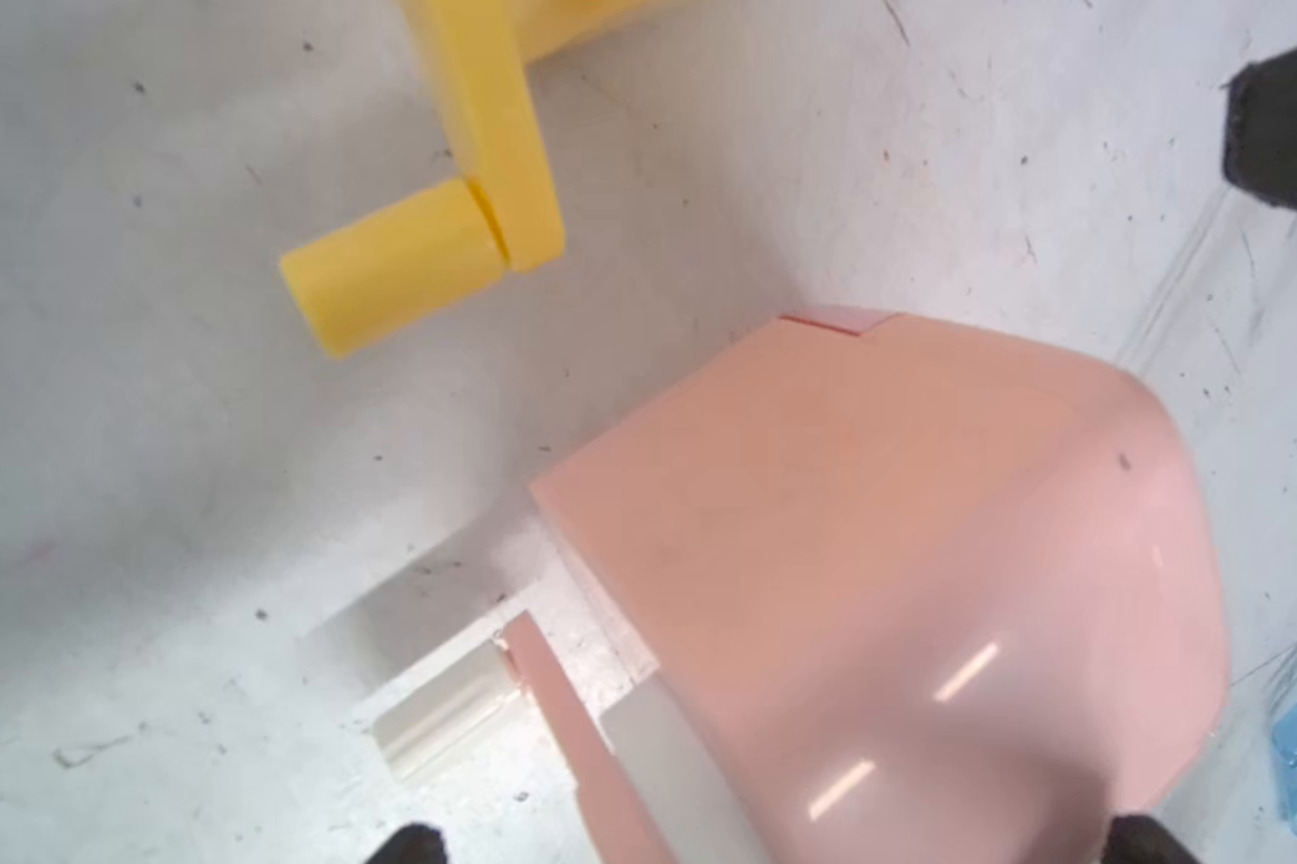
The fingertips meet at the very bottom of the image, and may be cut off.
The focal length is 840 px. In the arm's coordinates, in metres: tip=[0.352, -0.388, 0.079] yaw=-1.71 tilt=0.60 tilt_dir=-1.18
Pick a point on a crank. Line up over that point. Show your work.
Crank: at (443, 716)
Where the gripper would land: (726, 850)
Offset right in the picture ~ -0.020 m
Offset up in the picture ~ -0.006 m, after correcting for the viewing angle (in raw pixels, the point is above the landing spot)
Picture right, in the arm's axes = (cos(yaw), sin(yaw)) = (cos(-1.71), sin(-1.71)) = (-0.139, -0.990)
Picture up, in the arm's axes = (-sin(yaw), cos(yaw)) = (0.990, -0.139)
Move = offset right * picture right + offset up * picture up = -0.020 * (-0.139, -0.990) + (-0.006) * (0.990, -0.139) = (-0.003, 0.021) m
Goal = tip + move = (0.352, -0.388) + (-0.003, 0.021) = (0.349, -0.367) m
Distance to move = sqrt((-0.003)**2 + 0.021**2) = 0.021 m
Lined up before moving (within 0.02 m)? 0.021 >= 0.02, so no
